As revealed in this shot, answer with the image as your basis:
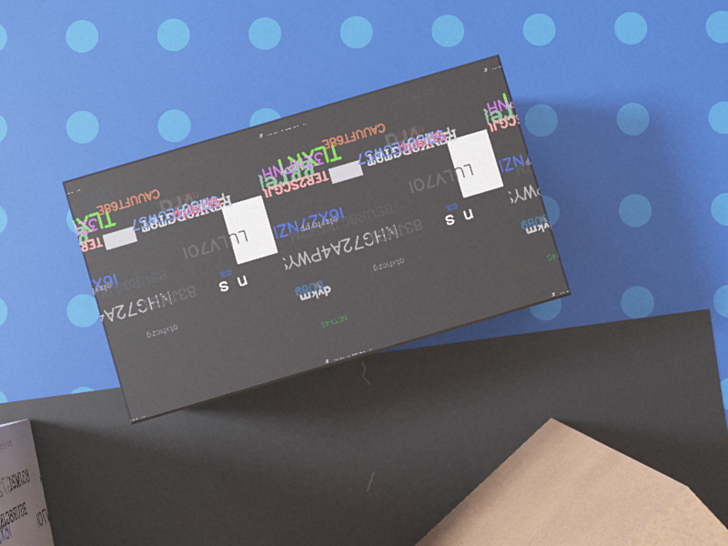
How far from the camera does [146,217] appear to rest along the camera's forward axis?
1.111 feet

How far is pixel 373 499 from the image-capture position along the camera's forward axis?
401 mm

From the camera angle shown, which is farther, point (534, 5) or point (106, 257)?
point (534, 5)

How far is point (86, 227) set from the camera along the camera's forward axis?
1.110 ft

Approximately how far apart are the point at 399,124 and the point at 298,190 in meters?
0.035

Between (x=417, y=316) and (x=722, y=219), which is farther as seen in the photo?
(x=722, y=219)

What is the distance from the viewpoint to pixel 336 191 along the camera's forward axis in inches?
13.34

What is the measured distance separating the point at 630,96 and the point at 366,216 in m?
0.123

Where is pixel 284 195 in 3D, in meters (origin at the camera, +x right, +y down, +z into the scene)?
(-0.023, -0.022, 0.339)

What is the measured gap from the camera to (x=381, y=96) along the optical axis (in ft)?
1.116

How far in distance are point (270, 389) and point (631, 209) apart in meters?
0.138

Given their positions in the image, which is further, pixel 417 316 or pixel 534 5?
pixel 534 5

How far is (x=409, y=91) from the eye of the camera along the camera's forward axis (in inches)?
13.39

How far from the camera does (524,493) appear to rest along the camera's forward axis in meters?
0.338

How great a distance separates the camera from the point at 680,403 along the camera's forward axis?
40.3 centimetres

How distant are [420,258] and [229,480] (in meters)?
0.116

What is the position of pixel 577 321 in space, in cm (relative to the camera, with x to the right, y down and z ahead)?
(7.3, 1.7, 40.4)

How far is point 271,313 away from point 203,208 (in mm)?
36

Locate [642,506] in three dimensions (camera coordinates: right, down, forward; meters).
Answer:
(0.058, 0.048, 0.244)

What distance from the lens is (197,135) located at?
407 mm

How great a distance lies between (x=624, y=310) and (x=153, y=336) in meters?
0.164
